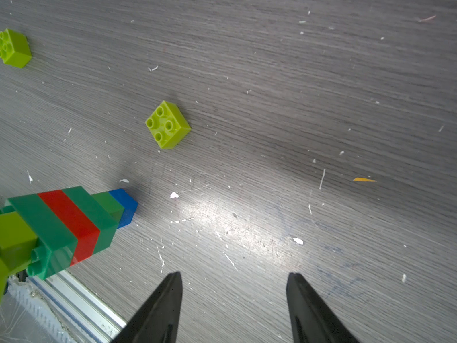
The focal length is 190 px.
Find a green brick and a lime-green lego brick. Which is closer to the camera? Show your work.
Green brick: at (57, 241), depth ≈ 15.7 cm
Lime-green lego brick: at (166, 123), depth ≈ 19.1 cm
Comparison: 15.7 < 19.1
Closer: green brick
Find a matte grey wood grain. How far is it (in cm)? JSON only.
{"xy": [380, 95], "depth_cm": 14.4}
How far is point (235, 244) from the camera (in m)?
0.200
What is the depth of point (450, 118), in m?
0.132
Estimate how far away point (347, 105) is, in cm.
15.3
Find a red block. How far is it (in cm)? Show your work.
Position in the image: (56, 198)
Endpoints: (58, 190), (89, 256)
Apparent size = √((89 − 58)² + (256 − 190)²) = 73 px
Real size ≈ 6.8 cm
Depth = focal length × real size ÷ apparent size = 190 × 6.8 ÷ 73 = 17.7 cm
